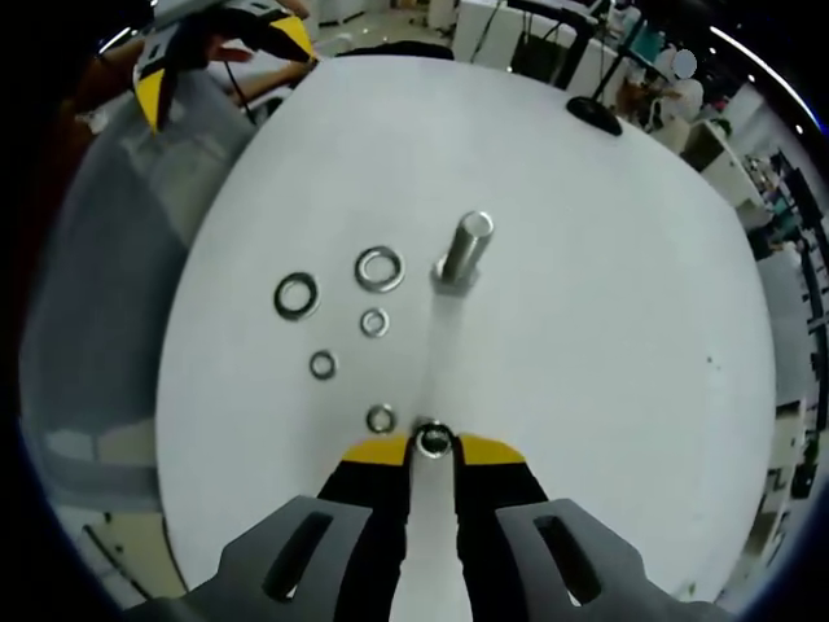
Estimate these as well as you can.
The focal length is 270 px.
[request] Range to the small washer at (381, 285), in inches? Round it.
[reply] 7 inches
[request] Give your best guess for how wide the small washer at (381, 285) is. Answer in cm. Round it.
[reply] 3 centimetres
